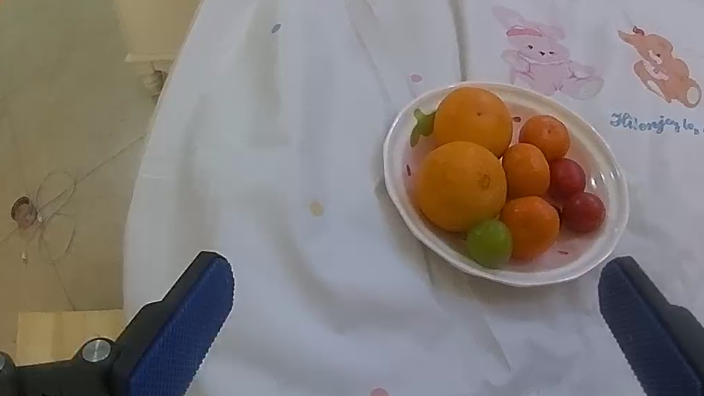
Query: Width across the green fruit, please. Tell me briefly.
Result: Looks like 31 mm.
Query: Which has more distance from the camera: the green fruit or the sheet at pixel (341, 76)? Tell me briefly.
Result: The sheet, I'd say.
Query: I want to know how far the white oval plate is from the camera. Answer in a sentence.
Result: Its depth is about 326 mm.
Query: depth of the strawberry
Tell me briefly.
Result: Somewhere near 301 mm.
